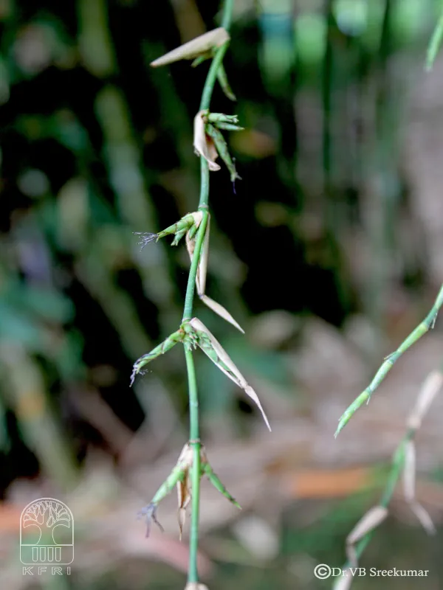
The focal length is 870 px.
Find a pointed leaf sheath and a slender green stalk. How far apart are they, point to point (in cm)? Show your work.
Pointed leaf sheath: pixel (204, 274), depth ≈ 20.1 cm
Slender green stalk: pixel (196, 466), depth ≈ 19.4 cm
Difference in the image plane ≈ 4.3 cm
Depth difference = 20.1 - 19.4 = 0.7 cm
Total distance = √(difference in the image plane² + depth difference²) = √(4.3² + 0.7²) = 4.4 cm
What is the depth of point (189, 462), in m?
0.199
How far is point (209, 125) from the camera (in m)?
0.207
